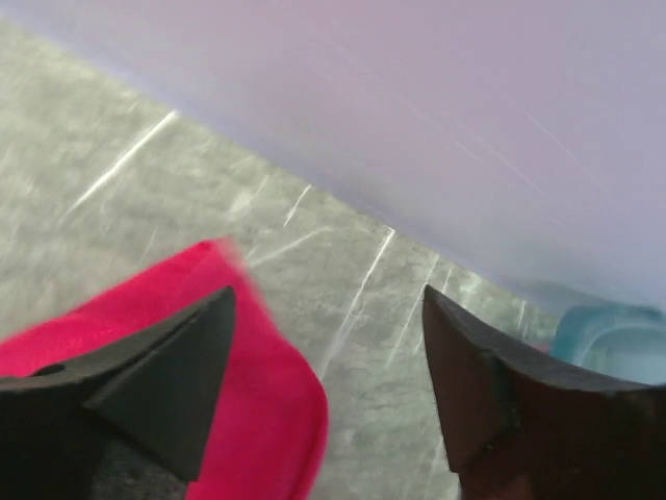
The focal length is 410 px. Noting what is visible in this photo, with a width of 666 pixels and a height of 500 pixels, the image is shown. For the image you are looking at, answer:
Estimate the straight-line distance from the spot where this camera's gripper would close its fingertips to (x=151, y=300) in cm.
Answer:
8.5

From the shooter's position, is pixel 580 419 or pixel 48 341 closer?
pixel 580 419

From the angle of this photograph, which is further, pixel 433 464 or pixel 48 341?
pixel 433 464

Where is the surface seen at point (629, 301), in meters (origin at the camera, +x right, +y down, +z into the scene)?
(0.229, 0.043, 0.322)

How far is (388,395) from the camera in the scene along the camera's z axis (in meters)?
0.26

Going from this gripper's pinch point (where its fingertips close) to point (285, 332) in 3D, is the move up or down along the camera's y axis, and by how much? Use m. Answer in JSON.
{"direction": "down", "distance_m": 0.028}

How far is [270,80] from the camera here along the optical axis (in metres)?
0.17

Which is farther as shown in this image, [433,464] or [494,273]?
[494,273]

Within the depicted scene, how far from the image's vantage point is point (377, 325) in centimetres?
26.0

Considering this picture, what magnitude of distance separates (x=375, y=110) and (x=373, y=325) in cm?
13.4

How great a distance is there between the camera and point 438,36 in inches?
5.38

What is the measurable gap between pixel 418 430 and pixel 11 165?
0.26 m

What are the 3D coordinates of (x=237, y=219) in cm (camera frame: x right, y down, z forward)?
(-5.4, -1.5, 21.4)

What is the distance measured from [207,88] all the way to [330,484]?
218 millimetres

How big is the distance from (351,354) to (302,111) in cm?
14.1

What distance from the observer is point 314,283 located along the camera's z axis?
237 millimetres

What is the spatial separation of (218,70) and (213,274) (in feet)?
0.31

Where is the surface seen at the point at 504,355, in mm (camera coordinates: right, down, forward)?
(34, 23, 86)

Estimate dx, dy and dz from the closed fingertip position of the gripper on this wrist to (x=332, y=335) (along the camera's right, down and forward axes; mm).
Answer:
(0, 33, 90)

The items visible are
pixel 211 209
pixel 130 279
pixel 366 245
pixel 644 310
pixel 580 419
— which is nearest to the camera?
pixel 580 419

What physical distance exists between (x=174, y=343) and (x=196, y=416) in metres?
0.03

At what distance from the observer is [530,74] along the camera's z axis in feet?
0.47

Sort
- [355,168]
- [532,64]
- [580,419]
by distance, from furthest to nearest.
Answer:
[355,168] > [532,64] > [580,419]

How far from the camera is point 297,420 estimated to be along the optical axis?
0.704ft

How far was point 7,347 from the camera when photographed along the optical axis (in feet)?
0.50

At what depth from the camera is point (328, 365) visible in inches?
9.28

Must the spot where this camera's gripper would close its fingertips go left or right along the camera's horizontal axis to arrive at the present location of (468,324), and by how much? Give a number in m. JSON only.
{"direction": "right", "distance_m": 0.039}
